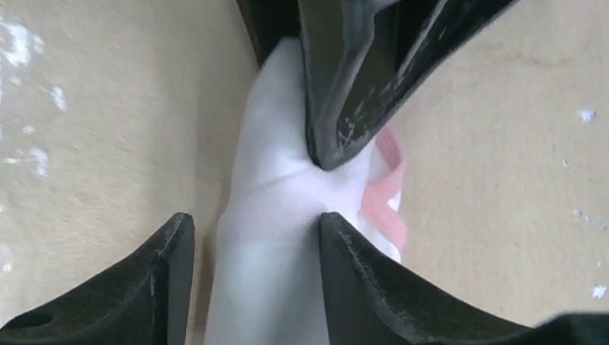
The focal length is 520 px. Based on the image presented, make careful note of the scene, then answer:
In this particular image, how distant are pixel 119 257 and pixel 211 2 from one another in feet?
0.30

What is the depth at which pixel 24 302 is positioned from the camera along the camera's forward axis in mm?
151

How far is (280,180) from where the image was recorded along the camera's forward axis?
0.494ft

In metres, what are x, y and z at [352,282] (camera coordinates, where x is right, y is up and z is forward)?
(0.009, -0.020, 0.097)

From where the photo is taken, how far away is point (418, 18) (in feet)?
0.37

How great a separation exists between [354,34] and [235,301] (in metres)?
0.09

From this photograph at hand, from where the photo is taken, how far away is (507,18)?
209 mm

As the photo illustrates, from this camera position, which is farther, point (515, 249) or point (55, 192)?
point (515, 249)

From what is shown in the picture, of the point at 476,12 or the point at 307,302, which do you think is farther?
the point at 307,302

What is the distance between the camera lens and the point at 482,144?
203 millimetres

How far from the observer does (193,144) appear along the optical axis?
169 millimetres

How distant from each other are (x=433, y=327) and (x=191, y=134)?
0.12m

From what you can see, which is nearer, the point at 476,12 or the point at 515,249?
the point at 476,12

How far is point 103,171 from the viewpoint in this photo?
6.30 inches

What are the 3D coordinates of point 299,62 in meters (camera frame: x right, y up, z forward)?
(-0.002, 0.032, 0.150)

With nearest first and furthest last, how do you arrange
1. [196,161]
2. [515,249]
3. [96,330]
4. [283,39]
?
[96,330]
[283,39]
[196,161]
[515,249]

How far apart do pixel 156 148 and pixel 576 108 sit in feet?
0.55

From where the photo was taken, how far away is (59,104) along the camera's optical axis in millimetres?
157

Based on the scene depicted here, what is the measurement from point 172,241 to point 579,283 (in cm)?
17.5

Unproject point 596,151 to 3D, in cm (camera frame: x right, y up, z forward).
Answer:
(11.9, 0.9, 22.0)

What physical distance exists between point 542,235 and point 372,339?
154 mm

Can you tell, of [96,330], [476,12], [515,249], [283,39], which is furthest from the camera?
[515,249]

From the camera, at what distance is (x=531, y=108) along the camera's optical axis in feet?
0.69
